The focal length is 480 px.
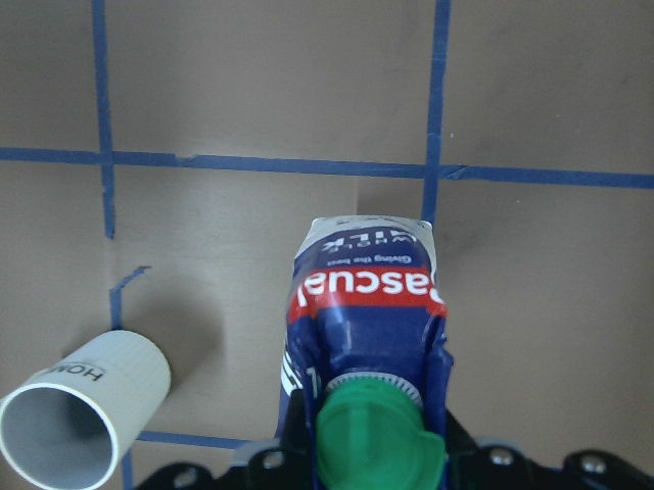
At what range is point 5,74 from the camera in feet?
1.16

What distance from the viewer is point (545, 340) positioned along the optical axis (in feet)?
1.18

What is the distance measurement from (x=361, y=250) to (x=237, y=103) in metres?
0.22

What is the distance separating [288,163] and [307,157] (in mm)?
14

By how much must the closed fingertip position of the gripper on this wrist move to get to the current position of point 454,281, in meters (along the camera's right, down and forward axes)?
(0.082, -0.030, 0.197)

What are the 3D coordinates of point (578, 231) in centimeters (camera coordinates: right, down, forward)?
(17.9, -1.0, 34.1)

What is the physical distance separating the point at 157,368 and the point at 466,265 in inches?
9.94

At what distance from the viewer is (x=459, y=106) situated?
330 millimetres

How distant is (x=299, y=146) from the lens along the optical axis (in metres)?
0.35

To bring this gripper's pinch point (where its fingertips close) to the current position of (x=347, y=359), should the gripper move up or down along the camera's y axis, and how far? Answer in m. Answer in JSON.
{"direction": "up", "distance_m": 0.025}

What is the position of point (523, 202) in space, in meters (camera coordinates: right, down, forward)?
(0.139, -0.030, 0.340)

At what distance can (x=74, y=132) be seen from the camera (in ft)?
1.18

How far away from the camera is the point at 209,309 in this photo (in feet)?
1.25

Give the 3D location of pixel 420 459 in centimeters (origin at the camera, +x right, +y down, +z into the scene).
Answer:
(2.2, 5.1, 11.2)

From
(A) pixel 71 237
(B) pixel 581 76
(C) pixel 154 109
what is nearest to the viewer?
(B) pixel 581 76

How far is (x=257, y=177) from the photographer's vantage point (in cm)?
35.4

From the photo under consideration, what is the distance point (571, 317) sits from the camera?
13.98 inches

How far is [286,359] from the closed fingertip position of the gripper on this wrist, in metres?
0.03

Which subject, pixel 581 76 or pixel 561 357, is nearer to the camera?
pixel 581 76

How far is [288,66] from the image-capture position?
33.4 centimetres

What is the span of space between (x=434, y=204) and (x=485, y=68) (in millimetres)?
98

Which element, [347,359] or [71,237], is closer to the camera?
[347,359]

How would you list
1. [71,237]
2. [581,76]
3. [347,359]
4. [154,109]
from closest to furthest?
[347,359] → [581,76] → [154,109] → [71,237]

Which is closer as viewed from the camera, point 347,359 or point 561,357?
point 347,359

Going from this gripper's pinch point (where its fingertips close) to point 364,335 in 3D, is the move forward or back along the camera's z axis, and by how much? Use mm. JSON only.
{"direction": "back", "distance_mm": 26}

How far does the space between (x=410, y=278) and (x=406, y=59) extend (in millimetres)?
231

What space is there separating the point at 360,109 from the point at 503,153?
0.345ft
